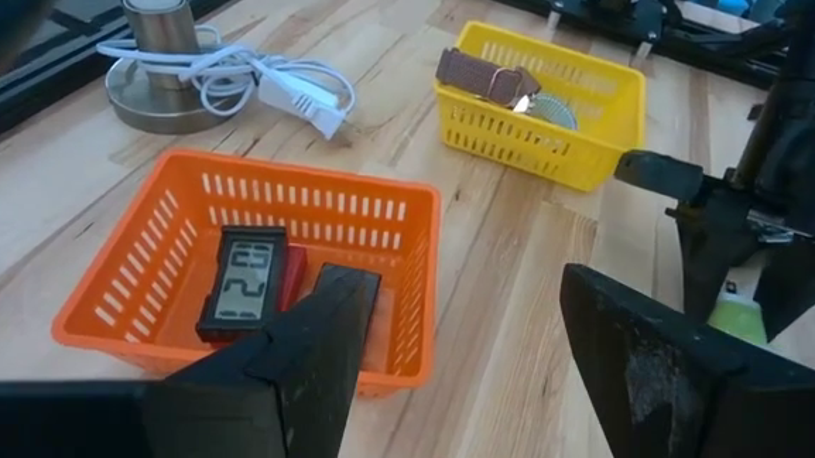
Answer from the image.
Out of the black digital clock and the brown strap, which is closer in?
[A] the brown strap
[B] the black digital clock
B
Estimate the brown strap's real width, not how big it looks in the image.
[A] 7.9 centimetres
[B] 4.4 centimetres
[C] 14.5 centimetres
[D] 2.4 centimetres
D
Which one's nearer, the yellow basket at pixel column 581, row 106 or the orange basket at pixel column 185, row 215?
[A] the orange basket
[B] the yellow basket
A
